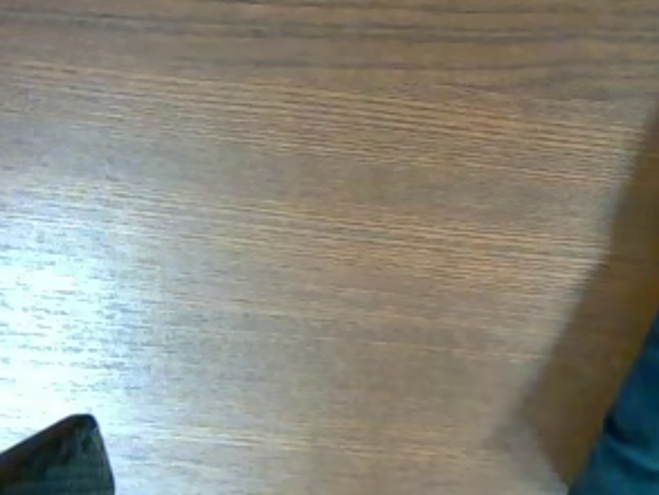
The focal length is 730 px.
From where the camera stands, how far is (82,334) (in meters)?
0.336

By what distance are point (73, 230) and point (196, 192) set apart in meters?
0.056

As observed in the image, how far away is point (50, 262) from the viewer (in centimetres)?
32.3

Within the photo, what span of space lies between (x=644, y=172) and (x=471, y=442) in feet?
0.466

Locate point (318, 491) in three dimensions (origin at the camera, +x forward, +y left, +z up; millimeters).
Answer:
(351, 3, -112)

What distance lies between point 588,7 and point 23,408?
0.977 ft

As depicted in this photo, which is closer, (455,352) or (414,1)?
(414,1)

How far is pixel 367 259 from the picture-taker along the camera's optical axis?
29.1 centimetres

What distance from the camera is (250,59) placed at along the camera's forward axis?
266 mm

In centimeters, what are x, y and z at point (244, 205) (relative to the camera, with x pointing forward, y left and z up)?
(29.2, 3.1, 1.6)

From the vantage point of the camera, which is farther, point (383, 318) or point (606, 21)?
point (383, 318)

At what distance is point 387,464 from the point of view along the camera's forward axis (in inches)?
13.22

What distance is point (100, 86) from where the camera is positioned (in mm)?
283

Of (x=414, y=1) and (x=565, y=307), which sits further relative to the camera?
(x=565, y=307)

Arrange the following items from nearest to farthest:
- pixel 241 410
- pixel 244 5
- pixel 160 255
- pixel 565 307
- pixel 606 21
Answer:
pixel 606 21 < pixel 244 5 < pixel 565 307 < pixel 160 255 < pixel 241 410

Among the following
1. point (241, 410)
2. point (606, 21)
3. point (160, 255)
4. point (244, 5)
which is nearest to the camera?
point (606, 21)

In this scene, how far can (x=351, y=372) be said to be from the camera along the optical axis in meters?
0.317

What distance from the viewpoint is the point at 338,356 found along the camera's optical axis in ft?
1.034

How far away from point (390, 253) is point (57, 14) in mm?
147

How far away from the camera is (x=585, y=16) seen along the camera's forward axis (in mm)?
232

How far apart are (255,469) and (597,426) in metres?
0.156

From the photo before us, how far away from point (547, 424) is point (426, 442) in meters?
0.054

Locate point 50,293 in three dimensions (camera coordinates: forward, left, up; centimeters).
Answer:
(33.0, 11.3, -1.8)
